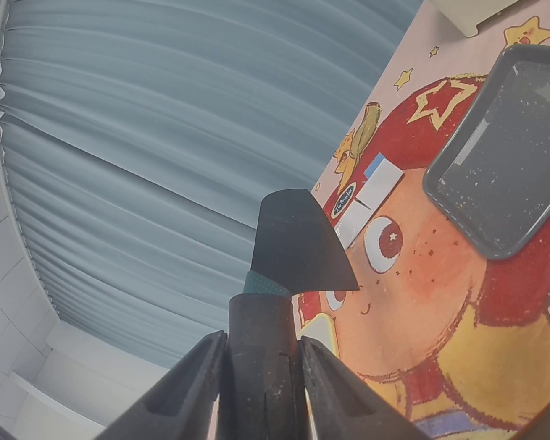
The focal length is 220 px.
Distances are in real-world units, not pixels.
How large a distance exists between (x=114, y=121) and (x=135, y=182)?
0.34 meters

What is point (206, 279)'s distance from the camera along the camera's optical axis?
143.8 cm

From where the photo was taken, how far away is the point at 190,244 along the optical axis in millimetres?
1261

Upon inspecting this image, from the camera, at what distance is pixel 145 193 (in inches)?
41.69

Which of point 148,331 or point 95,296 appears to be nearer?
point 95,296

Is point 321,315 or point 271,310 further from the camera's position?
point 321,315

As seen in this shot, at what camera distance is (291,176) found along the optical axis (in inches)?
41.10

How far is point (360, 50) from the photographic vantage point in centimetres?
70.6

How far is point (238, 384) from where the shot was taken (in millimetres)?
62

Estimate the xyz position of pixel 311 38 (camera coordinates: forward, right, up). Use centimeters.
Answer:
(69.0, 14.7, 69.8)

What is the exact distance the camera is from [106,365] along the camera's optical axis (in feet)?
7.43

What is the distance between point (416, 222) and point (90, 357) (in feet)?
13.15

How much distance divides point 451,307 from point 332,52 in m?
0.93

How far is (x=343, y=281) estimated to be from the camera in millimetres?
115

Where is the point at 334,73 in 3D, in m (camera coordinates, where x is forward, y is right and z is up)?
(0.758, 0.241, 0.581)

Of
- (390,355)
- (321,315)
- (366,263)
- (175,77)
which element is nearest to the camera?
(390,355)

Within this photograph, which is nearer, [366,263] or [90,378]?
[366,263]

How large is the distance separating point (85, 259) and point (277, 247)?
2.07 metres

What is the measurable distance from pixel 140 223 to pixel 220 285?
2.221 feet

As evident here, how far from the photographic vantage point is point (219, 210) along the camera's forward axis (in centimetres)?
106.8

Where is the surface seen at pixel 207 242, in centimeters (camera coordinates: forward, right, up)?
(122.6, -38.9, -13.3)

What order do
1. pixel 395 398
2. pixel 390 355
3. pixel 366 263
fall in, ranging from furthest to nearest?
pixel 366 263
pixel 390 355
pixel 395 398

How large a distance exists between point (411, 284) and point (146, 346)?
307.0 cm
